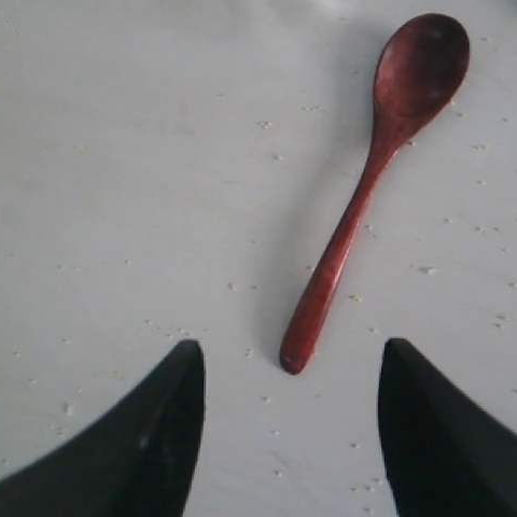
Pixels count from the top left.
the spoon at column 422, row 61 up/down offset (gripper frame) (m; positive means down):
-0.060
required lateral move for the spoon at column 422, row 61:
right
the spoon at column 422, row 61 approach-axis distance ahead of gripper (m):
0.172
